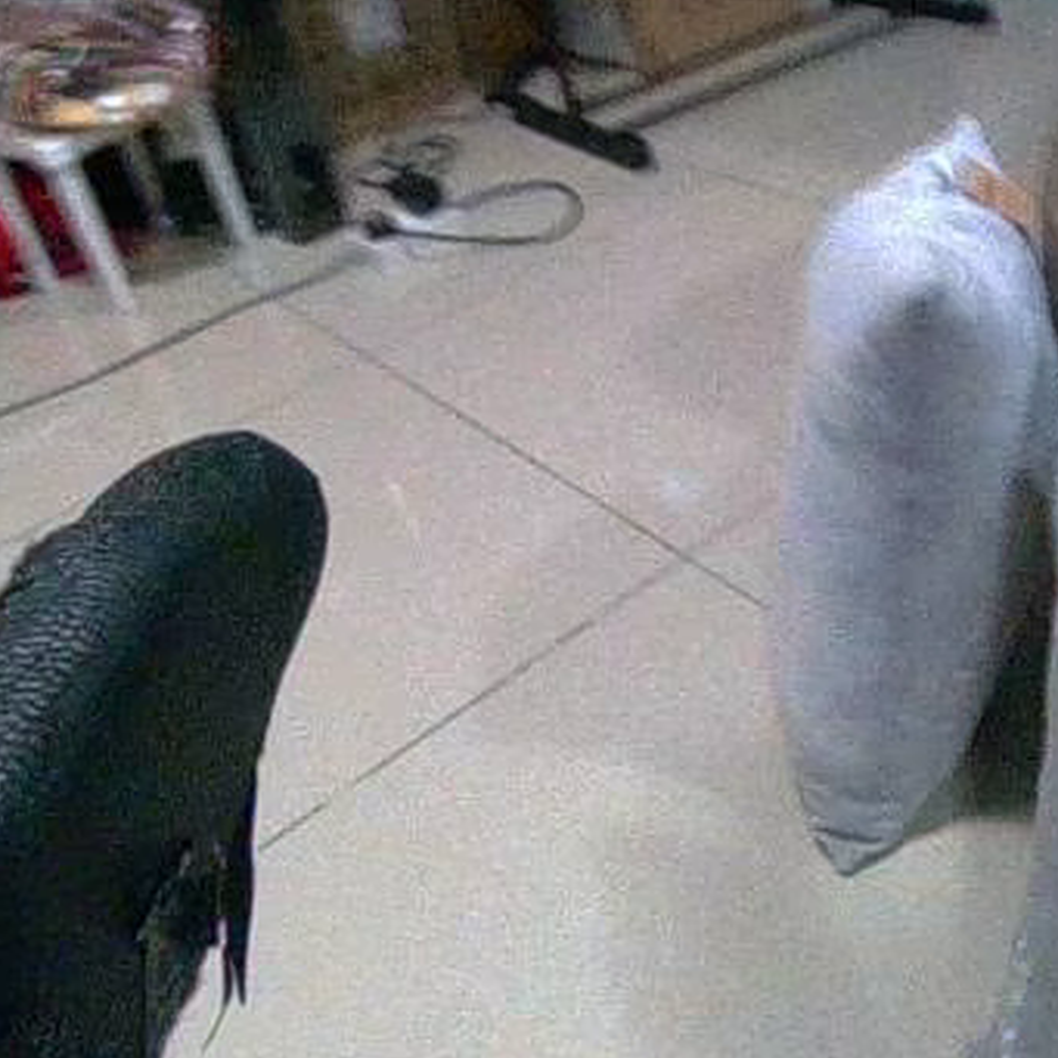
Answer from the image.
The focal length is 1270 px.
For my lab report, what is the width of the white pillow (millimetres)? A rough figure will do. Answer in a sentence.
Measured across, the white pillow comes to 134 millimetres.

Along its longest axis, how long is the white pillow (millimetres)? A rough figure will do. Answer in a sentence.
The span of the white pillow along its longest direction is 469 millimetres.

